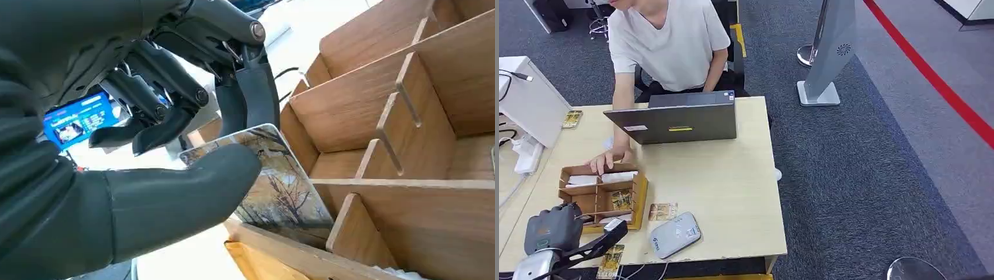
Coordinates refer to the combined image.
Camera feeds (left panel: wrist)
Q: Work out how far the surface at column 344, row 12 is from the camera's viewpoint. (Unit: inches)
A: 19.6
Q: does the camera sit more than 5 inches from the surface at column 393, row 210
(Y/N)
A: N
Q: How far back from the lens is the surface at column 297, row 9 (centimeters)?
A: 46.3
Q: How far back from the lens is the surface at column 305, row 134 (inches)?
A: 8.1
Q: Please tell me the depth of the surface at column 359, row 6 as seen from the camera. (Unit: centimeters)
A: 51.0
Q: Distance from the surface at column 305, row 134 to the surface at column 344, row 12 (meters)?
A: 0.395
